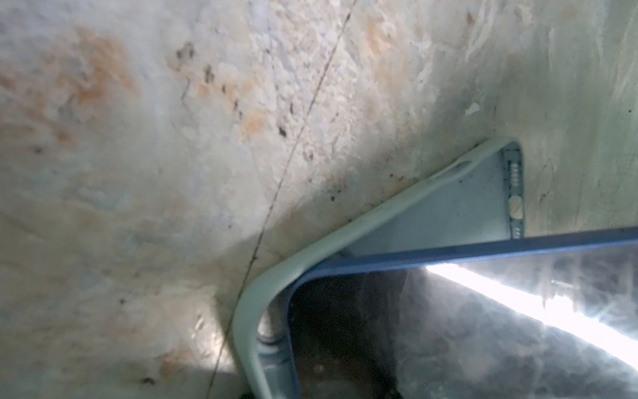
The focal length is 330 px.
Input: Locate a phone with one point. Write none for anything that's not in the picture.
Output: x=518, y=349
